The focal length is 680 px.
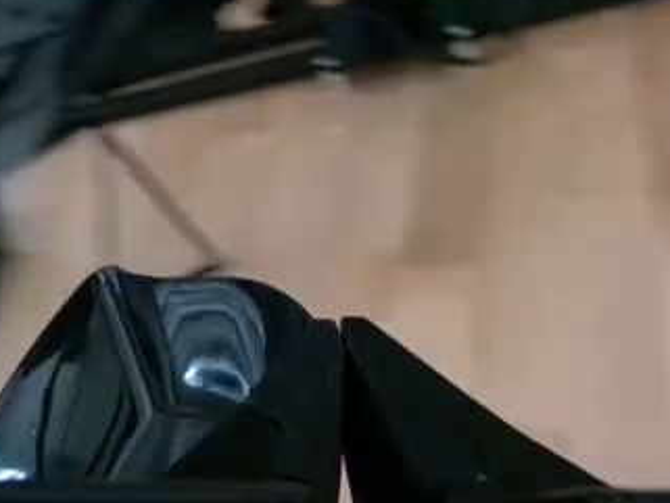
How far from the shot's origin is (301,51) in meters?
0.59

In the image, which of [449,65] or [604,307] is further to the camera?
[449,65]

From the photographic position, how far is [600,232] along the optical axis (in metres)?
0.39

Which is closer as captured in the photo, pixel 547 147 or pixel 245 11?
pixel 245 11

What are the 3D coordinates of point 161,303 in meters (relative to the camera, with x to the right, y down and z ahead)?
(-0.039, 0.012, 0.148)

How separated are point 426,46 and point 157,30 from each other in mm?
227

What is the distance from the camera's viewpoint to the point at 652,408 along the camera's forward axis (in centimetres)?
32.3

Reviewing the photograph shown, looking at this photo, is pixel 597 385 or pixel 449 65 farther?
pixel 449 65

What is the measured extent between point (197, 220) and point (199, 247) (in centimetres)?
2.9

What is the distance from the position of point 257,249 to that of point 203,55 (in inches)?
10.28

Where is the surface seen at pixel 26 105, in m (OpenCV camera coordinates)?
(-1.404, -0.663, 2.935)

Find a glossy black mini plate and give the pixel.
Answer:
(159, 372)

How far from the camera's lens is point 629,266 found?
14.50 inches

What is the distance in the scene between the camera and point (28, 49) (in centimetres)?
329.4

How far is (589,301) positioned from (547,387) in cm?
5.3

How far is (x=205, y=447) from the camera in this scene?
6.4 cm

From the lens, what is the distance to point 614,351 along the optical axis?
0.34m

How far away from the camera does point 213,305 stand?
0.15 meters
